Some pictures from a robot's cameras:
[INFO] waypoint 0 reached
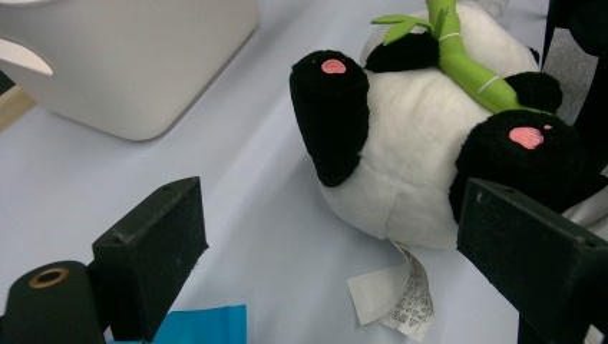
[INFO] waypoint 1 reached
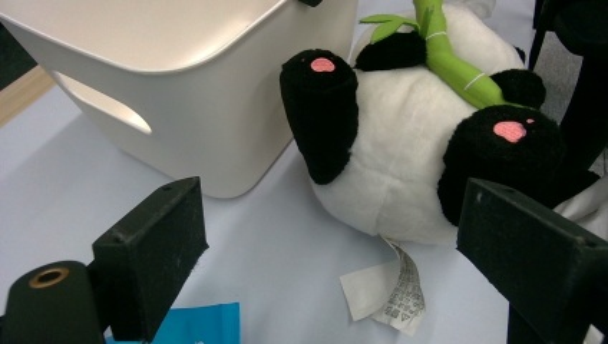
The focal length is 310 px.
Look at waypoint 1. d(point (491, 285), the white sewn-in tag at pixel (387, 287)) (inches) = 3.0
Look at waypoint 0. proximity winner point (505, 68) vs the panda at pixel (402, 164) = panda at pixel (402, 164)
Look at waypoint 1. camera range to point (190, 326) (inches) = 6.9
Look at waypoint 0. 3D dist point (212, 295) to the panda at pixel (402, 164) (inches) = 6.5
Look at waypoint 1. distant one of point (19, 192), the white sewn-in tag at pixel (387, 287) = point (19, 192)
